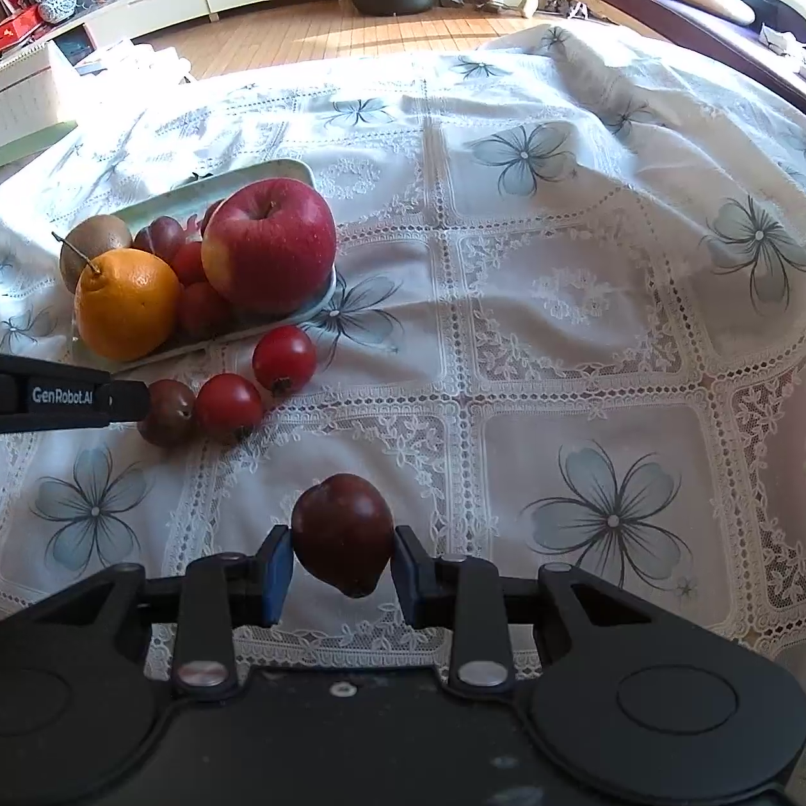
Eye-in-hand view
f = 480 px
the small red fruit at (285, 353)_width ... 1.3 inches
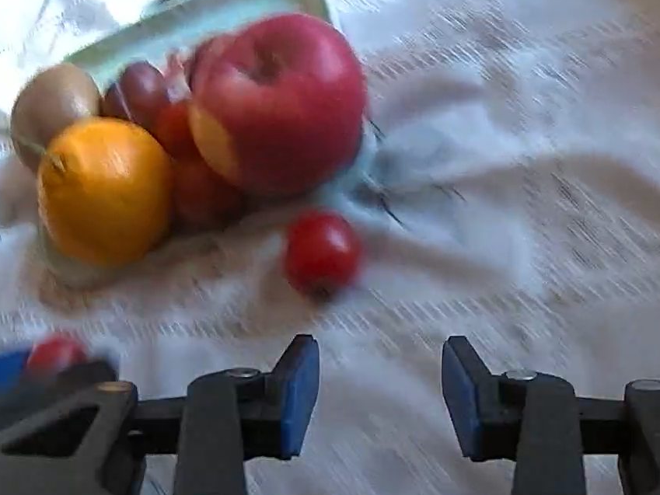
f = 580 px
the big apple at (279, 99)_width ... 2.9 inches
